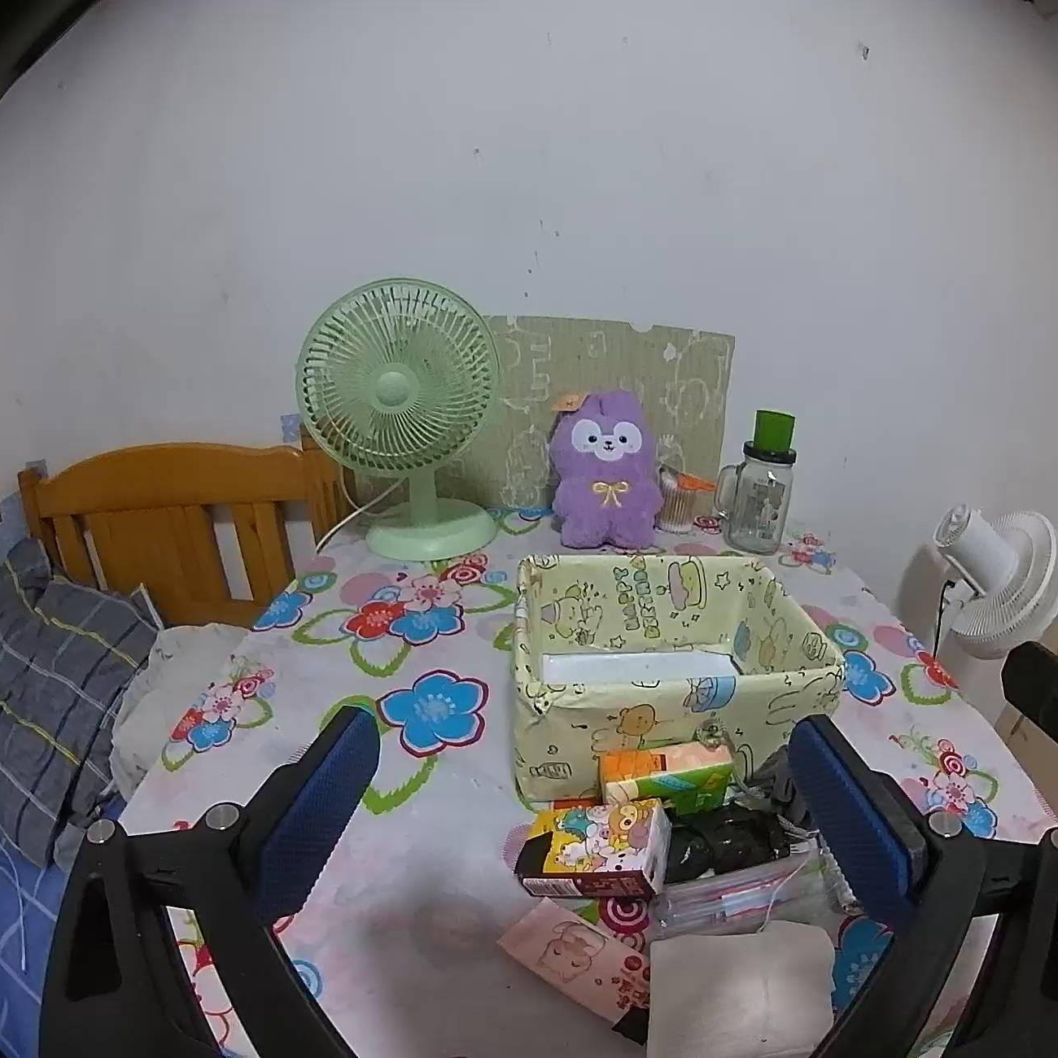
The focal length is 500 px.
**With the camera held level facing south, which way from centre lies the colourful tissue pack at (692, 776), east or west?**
West.

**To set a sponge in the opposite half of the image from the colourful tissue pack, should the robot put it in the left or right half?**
Left.

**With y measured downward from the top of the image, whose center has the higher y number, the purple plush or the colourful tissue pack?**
The colourful tissue pack.

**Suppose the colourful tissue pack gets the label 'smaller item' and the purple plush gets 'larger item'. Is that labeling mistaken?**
No.

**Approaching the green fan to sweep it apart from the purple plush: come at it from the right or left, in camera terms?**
Right.

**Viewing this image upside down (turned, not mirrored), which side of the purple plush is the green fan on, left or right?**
Right.

